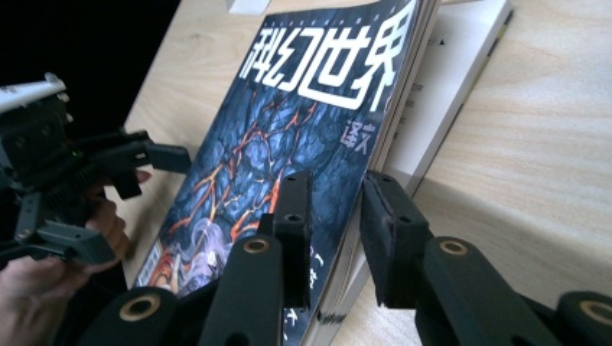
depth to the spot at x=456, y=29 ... 125 mm
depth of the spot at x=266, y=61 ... 216 mm
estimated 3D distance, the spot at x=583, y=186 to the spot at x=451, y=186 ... 35 mm
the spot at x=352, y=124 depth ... 122 mm
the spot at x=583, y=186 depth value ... 83 mm
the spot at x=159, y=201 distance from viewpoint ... 308 mm
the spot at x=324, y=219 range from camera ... 114 mm
